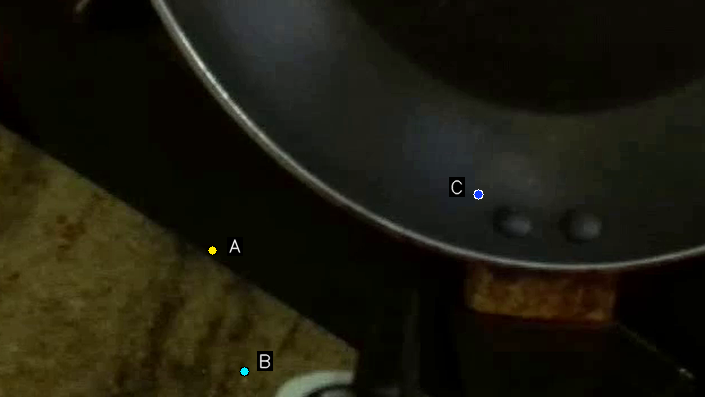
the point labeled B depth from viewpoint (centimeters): 32.7
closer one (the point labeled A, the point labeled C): point labeled C
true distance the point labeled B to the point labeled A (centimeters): 5.3
